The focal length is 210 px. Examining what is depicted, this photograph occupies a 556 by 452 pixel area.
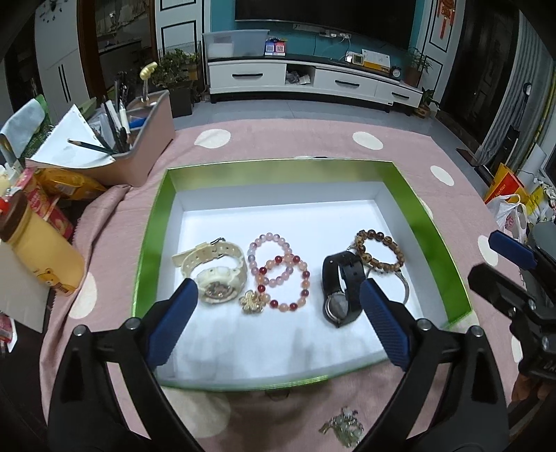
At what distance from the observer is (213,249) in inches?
8.35

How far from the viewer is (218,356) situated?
160mm

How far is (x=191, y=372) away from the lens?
14.7cm

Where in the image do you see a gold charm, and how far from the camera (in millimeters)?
[252,302], 186 millimeters

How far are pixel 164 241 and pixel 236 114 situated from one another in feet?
4.711

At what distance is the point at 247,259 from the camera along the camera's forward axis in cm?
22.2

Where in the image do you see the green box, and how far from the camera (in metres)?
[409,194], 0.214 metres

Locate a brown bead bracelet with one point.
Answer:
(379, 250)

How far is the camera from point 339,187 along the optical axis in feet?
0.864

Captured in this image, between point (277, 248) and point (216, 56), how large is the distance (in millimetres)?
1651

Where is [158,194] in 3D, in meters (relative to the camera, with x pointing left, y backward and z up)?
(0.115, -0.182, 0.025)

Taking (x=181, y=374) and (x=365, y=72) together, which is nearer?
(x=181, y=374)

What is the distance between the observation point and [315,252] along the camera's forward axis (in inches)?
9.26

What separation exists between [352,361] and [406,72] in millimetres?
2504

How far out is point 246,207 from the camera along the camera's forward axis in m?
0.268

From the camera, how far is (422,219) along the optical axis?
196 mm

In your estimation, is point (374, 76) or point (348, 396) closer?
point (348, 396)

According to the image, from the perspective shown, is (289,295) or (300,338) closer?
(300,338)

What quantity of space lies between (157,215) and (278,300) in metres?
0.142

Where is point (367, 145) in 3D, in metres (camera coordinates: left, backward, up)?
(-0.187, -0.401, 0.158)
